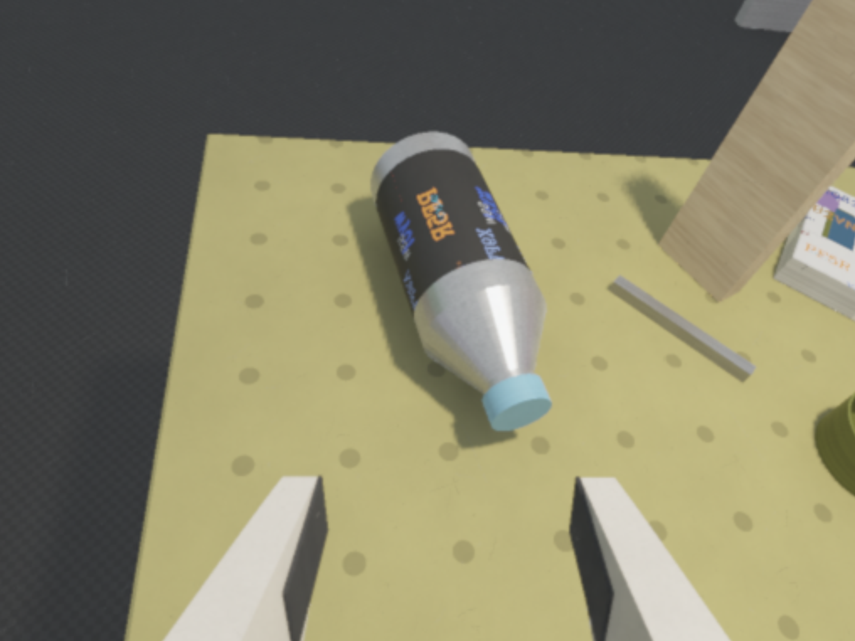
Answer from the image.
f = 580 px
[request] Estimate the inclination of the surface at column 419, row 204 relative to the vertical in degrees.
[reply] 53
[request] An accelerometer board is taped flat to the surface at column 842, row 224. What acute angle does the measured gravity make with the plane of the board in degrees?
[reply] 90
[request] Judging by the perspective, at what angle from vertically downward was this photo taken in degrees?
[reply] 38
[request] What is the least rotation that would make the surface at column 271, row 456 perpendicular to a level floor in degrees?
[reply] 90
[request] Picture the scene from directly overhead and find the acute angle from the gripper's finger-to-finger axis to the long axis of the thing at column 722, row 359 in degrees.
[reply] 40
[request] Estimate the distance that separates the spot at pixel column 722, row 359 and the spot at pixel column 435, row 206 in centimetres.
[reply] 19.5
